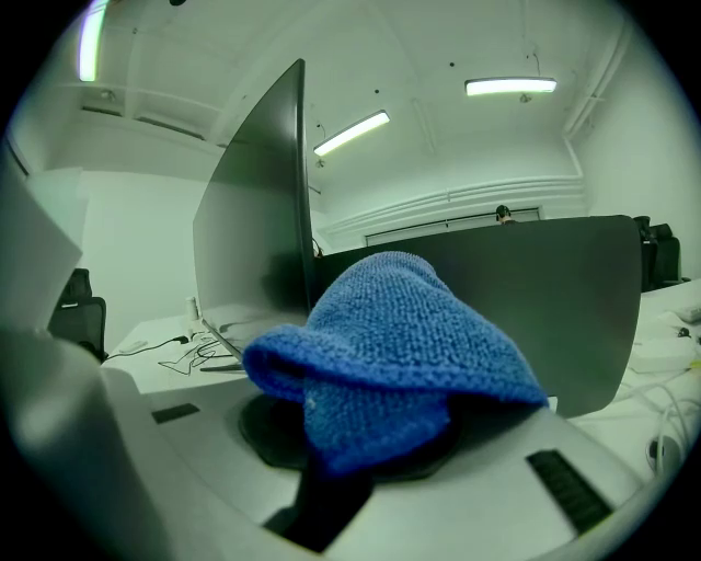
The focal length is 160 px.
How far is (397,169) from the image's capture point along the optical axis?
279.6 centimetres

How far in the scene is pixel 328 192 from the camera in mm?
3767

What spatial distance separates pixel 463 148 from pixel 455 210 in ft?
3.716

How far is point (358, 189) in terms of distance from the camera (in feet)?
10.855

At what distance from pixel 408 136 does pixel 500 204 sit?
1963 millimetres

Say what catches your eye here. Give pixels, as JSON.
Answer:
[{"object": "cloth", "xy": [394, 351]}]

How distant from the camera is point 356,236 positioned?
11.983 ft

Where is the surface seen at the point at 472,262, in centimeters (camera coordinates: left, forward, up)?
(-11.1, 13.8, 1.6)

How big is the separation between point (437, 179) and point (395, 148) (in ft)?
3.201

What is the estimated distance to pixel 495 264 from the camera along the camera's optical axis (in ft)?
0.415

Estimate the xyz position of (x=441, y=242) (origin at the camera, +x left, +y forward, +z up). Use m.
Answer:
(-0.084, 0.150, 0.036)

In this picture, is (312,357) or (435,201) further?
(435,201)

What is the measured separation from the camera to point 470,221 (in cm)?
255.2

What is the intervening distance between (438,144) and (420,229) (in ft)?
5.408

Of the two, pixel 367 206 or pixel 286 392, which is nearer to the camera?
pixel 286 392

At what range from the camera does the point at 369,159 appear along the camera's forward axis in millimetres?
2903

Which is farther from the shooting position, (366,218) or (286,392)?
(366,218)

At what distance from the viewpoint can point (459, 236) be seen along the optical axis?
0.141 meters
